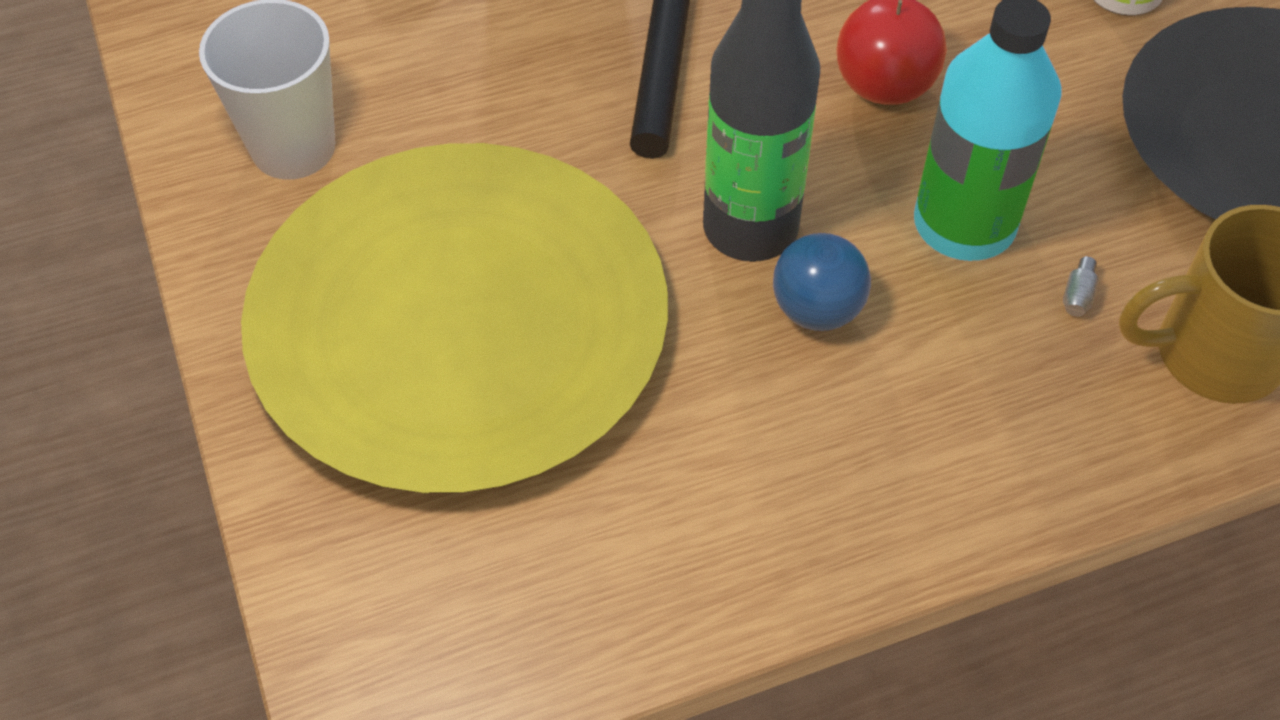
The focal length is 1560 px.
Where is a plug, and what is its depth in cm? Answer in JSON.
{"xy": [1081, 287], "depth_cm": 91.7}
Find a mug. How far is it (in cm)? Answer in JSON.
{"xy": [1214, 319], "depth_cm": 84.7}
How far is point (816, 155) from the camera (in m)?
0.995
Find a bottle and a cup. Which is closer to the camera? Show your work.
Bottle: at (989, 136), depth: about 85.7 cm
Cup: at (271, 58), depth: about 97.3 cm
Compare the depths: 85.7 < 97.3
Answer: bottle
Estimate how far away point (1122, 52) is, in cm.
104.4
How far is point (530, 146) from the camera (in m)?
1.000
